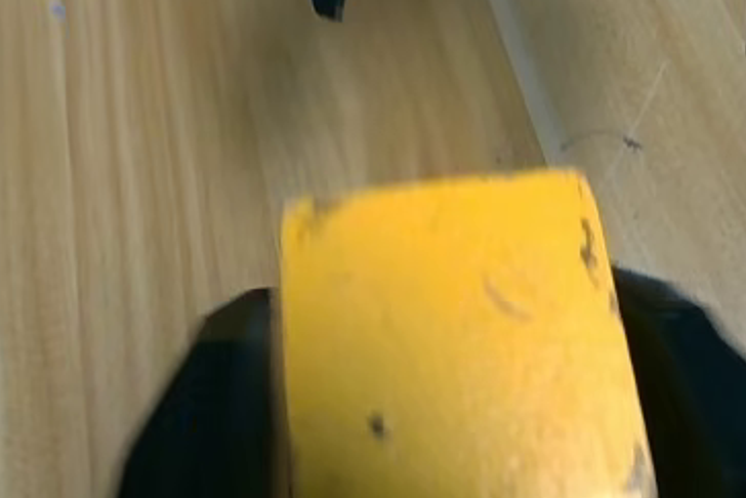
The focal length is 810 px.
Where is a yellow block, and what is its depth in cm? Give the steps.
Pixel: (460, 349)
Opposite edges: (283, 382), (625, 344)
Apparent size = sqrt((625 - 283)^2 + (382 - 344)^2) = 344 px
Real size: about 4.1 cm
Depth = focal length * real size / apparent size = 810 * 4.1 / 344 = 9.7 cm
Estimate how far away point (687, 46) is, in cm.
25.5
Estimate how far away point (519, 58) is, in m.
0.256
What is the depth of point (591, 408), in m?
0.094
